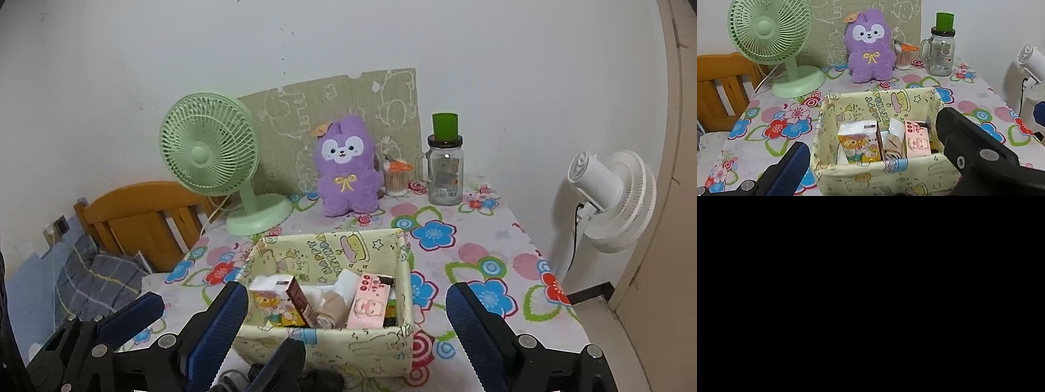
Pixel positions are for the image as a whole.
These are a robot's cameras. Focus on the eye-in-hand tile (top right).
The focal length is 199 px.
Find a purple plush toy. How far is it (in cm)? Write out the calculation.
Position in the image: (869, 46)
Edges: (848, 49), (891, 42)
Size in pixels = √((891 − 848)² + (49 − 42)²) = 44 px
Physical size ≈ 12.9 cm
Distance from the camera = focal length × physical size / size in pixels = 199 × 12.9 / 44 = 58.3 cm
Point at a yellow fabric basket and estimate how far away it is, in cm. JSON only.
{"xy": [889, 179], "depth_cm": 22.8}
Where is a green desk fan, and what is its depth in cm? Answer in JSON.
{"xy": [773, 33], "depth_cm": 37.2}
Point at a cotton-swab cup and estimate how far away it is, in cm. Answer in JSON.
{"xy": [904, 55], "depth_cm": 61.6}
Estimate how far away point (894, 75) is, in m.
0.61
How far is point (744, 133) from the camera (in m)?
0.37
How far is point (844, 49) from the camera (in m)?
0.66
